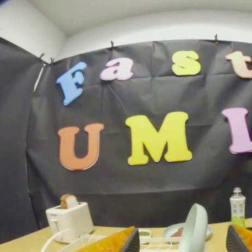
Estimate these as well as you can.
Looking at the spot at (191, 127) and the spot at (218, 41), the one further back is the spot at (218, 41).
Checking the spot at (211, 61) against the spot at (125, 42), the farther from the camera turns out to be the spot at (125, 42).
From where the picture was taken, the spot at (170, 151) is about 91cm away.
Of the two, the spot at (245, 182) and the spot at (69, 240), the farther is the spot at (245, 182).
